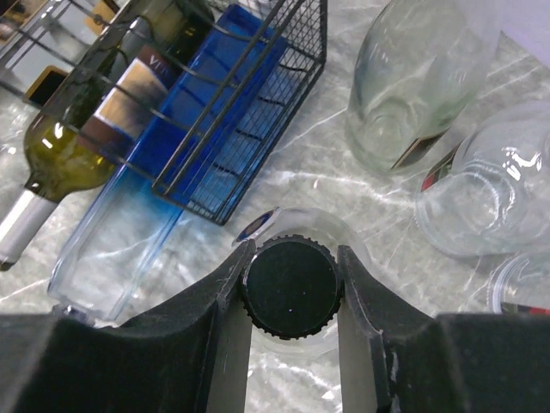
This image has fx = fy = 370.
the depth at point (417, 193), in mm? 351 mm
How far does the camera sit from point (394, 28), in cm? 20.4 cm
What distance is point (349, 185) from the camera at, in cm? 36.0 cm
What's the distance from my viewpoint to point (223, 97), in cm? 30.3 cm
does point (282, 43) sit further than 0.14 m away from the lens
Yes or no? yes
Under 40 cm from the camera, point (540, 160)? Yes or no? yes
